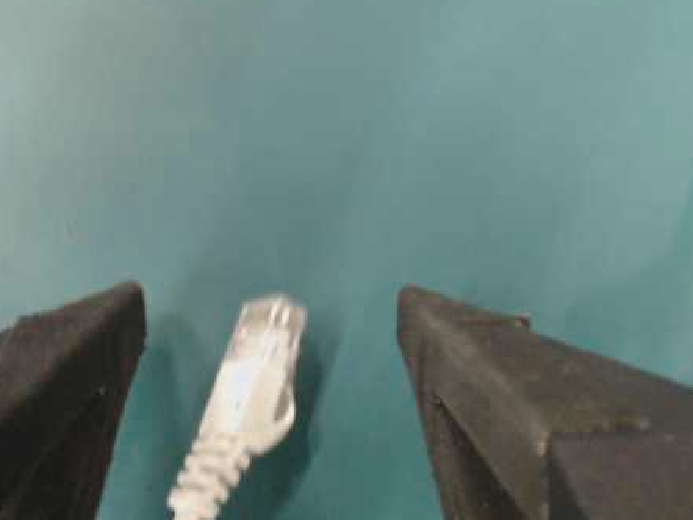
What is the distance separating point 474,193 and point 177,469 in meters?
0.073

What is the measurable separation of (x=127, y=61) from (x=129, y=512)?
8.3 cm

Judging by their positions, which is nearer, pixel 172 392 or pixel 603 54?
pixel 172 392

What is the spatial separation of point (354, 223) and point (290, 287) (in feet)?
0.056

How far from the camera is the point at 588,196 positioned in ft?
0.632

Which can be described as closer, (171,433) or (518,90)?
(171,433)

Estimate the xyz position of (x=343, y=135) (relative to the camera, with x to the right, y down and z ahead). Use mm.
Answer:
(-1, -23, 191)

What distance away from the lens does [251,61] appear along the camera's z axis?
0.636ft

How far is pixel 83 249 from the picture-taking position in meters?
0.176

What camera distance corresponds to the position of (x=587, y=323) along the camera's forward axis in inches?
7.21

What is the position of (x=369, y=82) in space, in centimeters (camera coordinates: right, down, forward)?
(0.4, -3.4, 19.6)

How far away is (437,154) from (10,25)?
84 mm

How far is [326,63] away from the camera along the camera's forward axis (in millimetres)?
196

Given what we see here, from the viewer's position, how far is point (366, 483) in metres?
0.169

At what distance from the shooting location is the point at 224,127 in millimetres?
188

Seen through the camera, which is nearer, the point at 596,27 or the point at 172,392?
the point at 172,392

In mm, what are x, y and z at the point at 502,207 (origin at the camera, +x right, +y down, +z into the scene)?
(29, -10, 189)

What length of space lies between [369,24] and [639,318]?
0.248ft

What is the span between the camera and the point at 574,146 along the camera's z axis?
0.643 ft

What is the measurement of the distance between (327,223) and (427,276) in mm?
20

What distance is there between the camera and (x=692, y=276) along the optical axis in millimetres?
189
